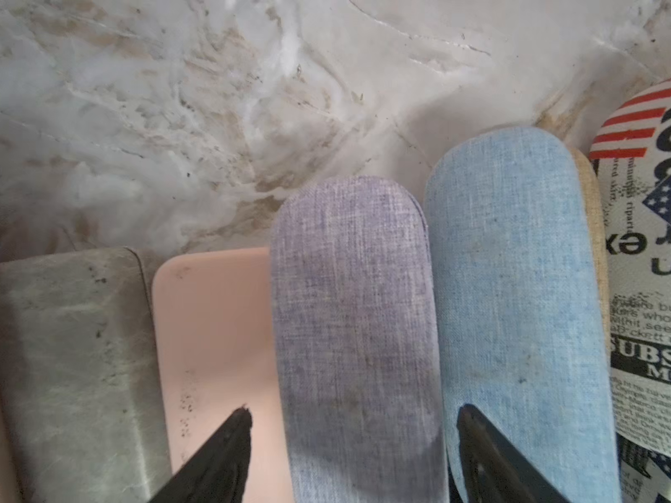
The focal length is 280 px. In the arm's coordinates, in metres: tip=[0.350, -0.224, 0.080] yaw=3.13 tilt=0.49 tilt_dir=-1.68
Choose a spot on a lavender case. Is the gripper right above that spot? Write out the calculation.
Lavender case: pixel (349, 304)
Going straight down, the gripper lands at: (353, 421)
Gap right in the image ~ -0.001 m
Gap up in the image ~ 0.038 m
Image right, in the arm's axes = (cos(yaw), sin(yaw)) = (cos(3.13), sin(3.13)) = (-1.000, 0.012)
Image up, in the arm's axes = (-sin(yaw), cos(yaw)) = (-0.012, -1.000)
Move = gap right * image right + gap up * image up = -0.001 * (-1.000, 0.012) + 0.038 * (-0.012, -1.000) = (0.001, -0.038) m
Goal = tip + move = (0.350, -0.224) + (0.001, -0.038) = (0.351, -0.262) m
Length of the move = sqrt(0.001**2 + (-0.038)**2) = 0.038 m
Lined up (within 0.02 m)? 0.038 >= 0.02, so no
